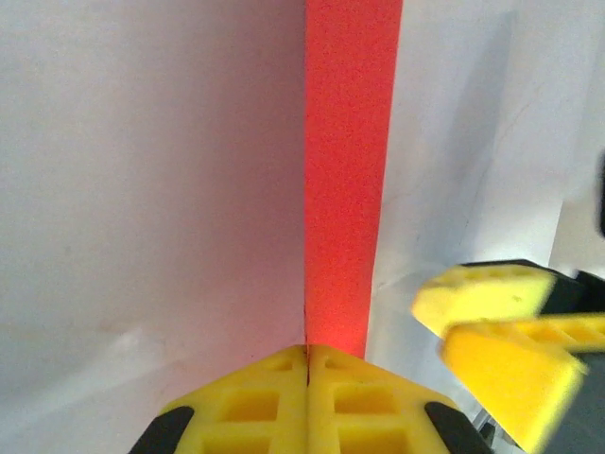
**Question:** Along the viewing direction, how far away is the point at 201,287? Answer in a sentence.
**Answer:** The estimated depth of the point at 201,287 from the camera is 10.8 centimetres.

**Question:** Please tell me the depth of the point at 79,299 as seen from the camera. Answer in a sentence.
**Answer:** From where the picture was taken, the point at 79,299 is about 8.5 centimetres away.

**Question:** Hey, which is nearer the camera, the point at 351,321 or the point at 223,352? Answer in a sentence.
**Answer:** In the depth comparison of the point at 351,321 and the point at 223,352, the closer one is the point at 223,352.

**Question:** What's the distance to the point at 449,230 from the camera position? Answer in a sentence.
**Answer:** The distance from the camera to the point at 449,230 is 22.7 centimetres.

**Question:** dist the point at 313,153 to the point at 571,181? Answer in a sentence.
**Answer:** The segment joining the point at 313,153 and the point at 571,181 has a length of 49.2 centimetres.

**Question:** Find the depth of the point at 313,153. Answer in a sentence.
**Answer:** The z-distance from the camera to the point at 313,153 is 12.3 centimetres.

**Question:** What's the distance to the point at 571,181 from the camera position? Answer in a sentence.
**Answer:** The point at 571,181 is at a depth of 47.5 centimetres.

